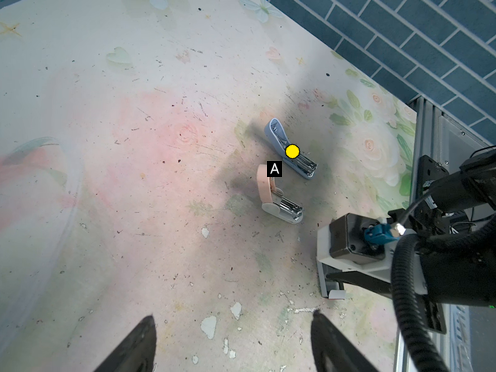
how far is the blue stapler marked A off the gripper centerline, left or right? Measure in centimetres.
About 10.2 cm to the right, I think.
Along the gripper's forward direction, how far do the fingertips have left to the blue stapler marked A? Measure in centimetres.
Approximately 27.4 cm.
